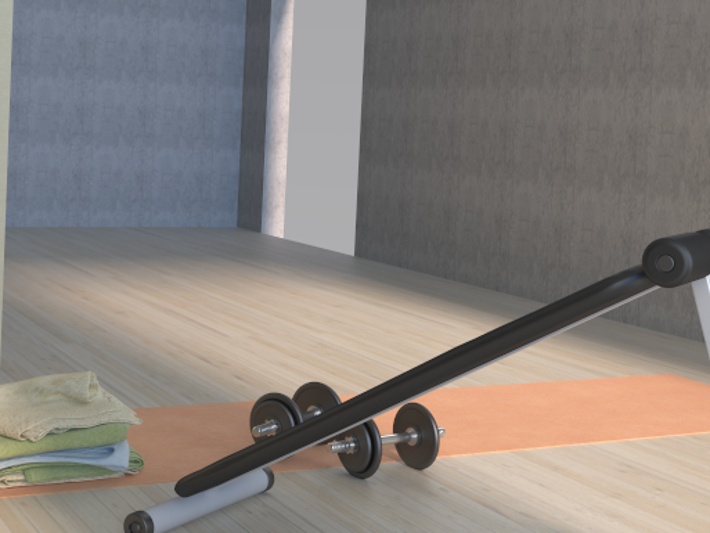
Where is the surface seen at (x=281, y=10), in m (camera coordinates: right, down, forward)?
(-0.56, -1.96, 9.29)

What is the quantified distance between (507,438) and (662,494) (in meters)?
0.57

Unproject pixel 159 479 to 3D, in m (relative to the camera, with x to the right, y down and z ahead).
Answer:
(-0.49, 0.53, 3.07)

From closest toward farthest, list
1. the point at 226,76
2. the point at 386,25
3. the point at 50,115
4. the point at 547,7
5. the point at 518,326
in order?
1. the point at 518,326
2. the point at 547,7
3. the point at 386,25
4. the point at 50,115
5. the point at 226,76

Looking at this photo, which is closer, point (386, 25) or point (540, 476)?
point (540, 476)

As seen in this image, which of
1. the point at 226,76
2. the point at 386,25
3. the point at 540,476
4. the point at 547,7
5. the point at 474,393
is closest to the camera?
the point at 540,476

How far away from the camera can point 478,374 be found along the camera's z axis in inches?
182

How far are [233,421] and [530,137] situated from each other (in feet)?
11.1

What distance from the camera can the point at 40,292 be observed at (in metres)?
5.91

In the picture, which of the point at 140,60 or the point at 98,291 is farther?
the point at 140,60

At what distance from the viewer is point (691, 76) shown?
18.4ft

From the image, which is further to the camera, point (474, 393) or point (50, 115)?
point (50, 115)

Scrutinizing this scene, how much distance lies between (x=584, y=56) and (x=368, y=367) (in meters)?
2.40

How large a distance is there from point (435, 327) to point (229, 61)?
183 inches

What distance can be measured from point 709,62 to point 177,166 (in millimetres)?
4971

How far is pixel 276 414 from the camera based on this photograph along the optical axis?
10.7ft

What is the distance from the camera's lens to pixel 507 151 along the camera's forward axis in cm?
677

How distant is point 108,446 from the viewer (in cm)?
299

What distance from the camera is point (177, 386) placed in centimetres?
410

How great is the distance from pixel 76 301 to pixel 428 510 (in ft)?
10.3

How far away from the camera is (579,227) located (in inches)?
247

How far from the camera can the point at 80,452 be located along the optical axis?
9.76ft

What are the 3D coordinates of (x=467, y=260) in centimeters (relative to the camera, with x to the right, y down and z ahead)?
(63, -4, 712)
